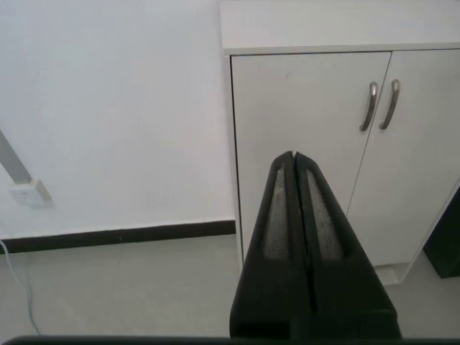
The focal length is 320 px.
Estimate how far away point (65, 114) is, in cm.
79.8
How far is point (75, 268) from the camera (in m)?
1.064
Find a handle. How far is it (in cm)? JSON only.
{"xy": [396, 85], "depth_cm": 53.0}
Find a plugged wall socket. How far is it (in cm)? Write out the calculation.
Position in the image: (30, 193)
Opposite edges: (16, 199), (46, 190)
Apparent size = sqrt((46 - 16)**2 + (199 - 190)**2) = 31 px
Physical size ~ 8.8 cm
Distance from the camera = focal length * physical size / apparent size = 320 * 8.8 / 31 = 90.8 cm
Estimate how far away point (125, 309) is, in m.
0.985
